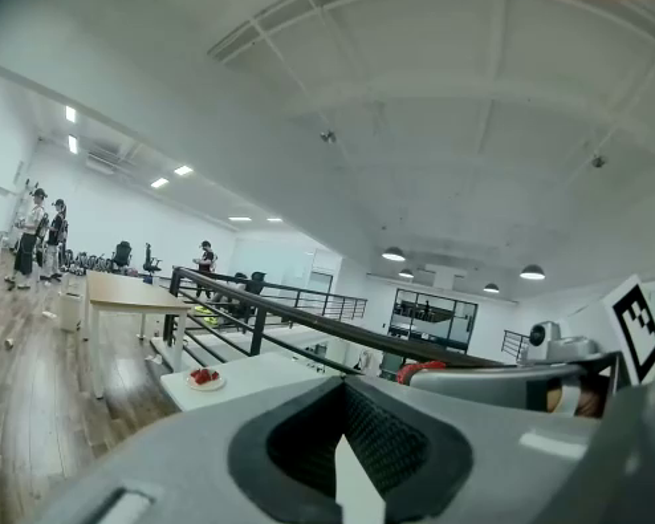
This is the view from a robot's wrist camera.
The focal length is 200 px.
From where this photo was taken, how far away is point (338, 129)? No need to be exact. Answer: 3.2 meters.
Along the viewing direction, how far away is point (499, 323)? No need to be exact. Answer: 6.4 meters.
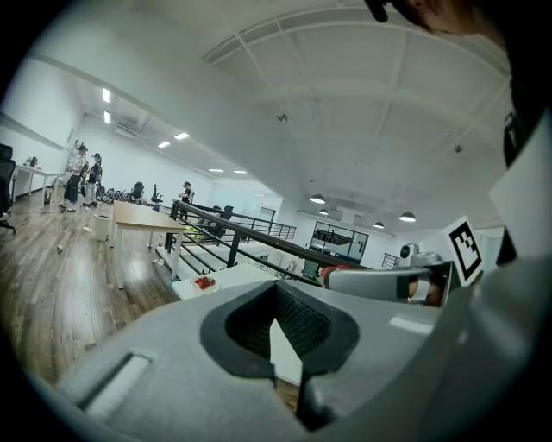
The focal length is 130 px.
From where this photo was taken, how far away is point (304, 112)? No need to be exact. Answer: 2.6 meters.
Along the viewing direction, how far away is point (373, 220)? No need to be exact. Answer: 6.9 meters.
